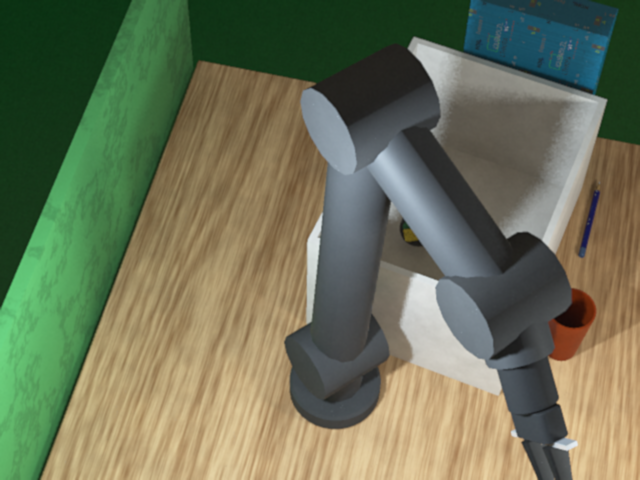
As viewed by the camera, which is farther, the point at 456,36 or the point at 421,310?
the point at 456,36

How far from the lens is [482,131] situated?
221.6 centimetres

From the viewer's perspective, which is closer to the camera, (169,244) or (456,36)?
(169,244)

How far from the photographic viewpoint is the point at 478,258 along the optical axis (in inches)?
57.82

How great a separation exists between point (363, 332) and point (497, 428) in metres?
0.292

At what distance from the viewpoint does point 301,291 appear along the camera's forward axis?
212.9 cm

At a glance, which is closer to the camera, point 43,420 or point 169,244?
point 43,420

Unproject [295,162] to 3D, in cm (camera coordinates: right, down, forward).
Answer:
(-3.9, -12.3, 226.4)

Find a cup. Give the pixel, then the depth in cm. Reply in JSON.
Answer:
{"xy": [572, 320], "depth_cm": 206.1}

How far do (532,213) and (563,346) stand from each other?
0.270m

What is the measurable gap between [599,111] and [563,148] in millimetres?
133

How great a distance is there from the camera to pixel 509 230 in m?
2.193

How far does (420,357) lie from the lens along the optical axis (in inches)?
80.33

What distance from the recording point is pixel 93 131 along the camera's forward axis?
6.288ft

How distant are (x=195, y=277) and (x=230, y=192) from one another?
16.5 cm

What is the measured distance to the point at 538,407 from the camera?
1.511 metres

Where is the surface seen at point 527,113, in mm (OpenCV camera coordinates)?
(312, -190, 2140)

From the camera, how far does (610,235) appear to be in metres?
2.194
